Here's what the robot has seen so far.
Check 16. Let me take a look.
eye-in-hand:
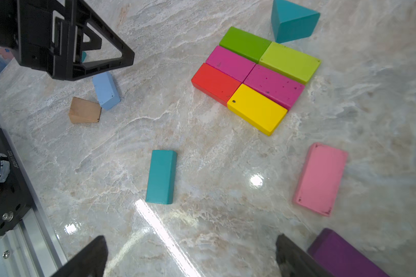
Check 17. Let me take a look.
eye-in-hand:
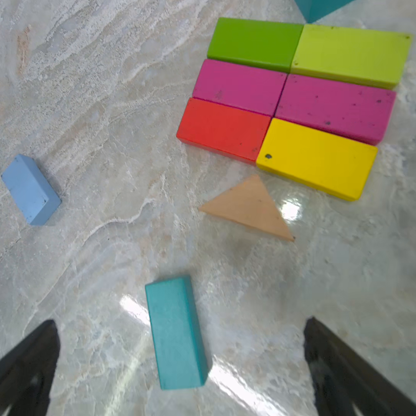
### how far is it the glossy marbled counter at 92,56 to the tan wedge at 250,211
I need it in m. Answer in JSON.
{"answer_m": 0.207}

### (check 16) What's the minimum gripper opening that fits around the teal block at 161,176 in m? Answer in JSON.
{"answer_m": 0.033}

